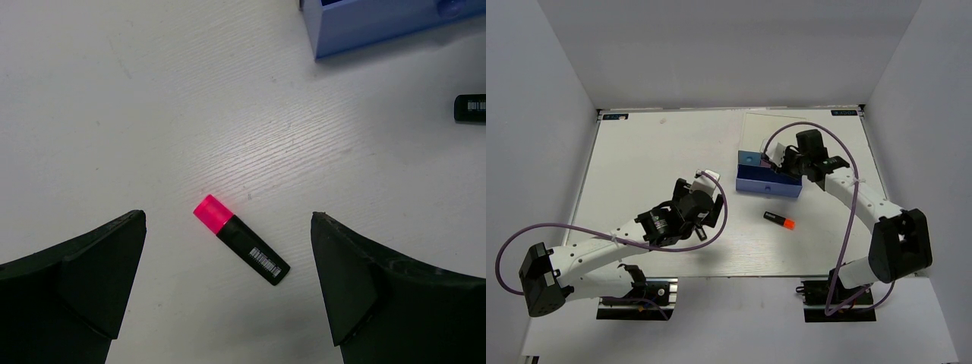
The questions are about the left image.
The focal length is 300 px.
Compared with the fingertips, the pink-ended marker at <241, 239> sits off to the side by 0.8 centimetres right.
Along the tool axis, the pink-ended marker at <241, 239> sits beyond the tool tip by 5.5 centimetres.
